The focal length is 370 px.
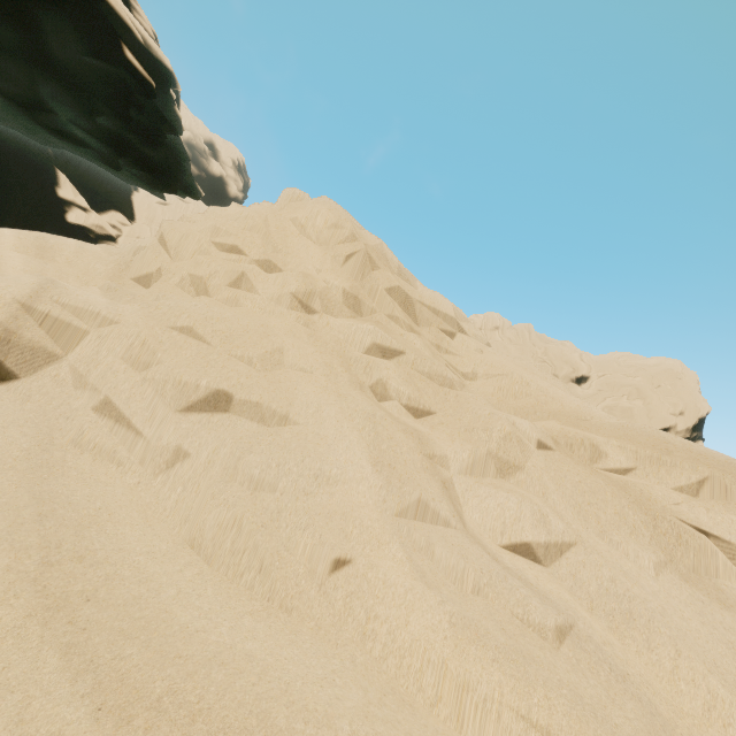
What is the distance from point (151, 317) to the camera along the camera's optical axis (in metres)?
2.65

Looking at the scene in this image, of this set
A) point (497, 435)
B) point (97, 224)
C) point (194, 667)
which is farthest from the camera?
point (97, 224)

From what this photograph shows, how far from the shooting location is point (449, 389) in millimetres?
3145

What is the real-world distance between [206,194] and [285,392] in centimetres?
8726

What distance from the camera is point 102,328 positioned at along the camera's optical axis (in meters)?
2.48

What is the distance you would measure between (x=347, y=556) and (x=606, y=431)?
8.05 ft

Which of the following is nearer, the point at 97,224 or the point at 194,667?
the point at 194,667

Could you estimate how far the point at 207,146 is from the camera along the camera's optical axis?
7838 cm

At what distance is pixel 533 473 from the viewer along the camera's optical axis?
2406mm

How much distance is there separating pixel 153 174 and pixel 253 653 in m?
16.5

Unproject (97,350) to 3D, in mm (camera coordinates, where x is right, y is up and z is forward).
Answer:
(-1767, 116, 2400)

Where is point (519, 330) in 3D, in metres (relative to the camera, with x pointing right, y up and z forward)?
(22.77, 5.63, 55.41)

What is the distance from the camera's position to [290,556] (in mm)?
1705

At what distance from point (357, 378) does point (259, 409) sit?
0.87m

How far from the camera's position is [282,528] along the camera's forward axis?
70.4 inches

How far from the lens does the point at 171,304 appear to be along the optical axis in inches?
110

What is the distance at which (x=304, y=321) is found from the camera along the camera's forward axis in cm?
328

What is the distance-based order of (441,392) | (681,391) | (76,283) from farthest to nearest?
(681,391)
(76,283)
(441,392)

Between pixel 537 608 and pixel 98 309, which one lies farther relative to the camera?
pixel 98 309

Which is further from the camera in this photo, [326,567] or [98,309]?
[98,309]

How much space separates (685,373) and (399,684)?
60.0 m

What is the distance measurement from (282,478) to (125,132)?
49.0 feet

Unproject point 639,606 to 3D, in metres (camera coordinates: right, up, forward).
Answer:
(1.34, -1.18, 1.82)
